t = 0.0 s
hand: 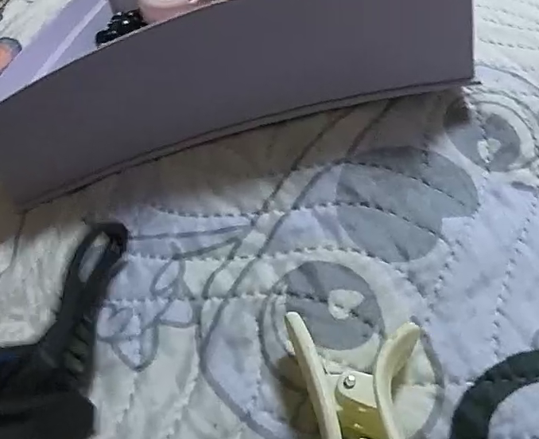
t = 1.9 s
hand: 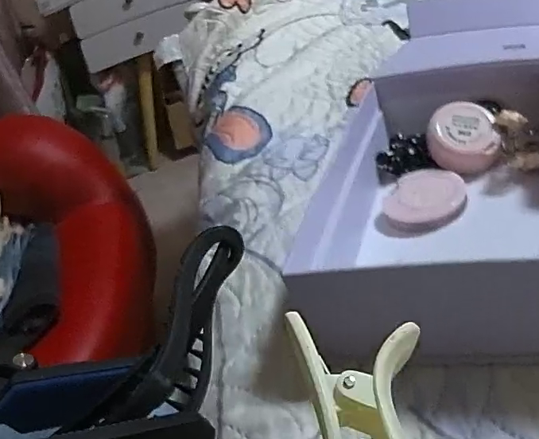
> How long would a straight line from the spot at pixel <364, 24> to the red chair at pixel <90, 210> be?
54.3 cm
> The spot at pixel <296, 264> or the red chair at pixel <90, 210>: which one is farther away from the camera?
The red chair at pixel <90, 210>
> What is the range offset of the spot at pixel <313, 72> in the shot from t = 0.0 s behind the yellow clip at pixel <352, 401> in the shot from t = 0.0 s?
8.4 cm
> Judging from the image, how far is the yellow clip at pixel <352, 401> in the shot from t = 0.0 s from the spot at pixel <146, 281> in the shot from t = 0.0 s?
9.5 cm
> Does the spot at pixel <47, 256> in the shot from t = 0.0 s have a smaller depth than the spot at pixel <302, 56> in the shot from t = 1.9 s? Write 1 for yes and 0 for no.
1
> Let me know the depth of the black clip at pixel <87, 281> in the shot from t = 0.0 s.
16.1 cm
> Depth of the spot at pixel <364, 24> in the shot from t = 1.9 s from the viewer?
61.8 cm
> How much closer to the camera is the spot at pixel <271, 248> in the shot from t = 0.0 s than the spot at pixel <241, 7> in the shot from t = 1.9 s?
55.8 cm
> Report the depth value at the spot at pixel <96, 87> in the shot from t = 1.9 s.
158.7 cm
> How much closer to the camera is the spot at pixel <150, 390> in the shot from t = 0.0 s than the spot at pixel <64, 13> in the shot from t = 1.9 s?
136.7 cm
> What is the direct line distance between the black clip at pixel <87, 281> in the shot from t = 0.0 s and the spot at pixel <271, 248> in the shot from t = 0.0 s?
6.5 cm
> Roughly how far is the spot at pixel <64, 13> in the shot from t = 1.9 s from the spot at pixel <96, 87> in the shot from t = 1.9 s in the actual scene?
31.3 cm
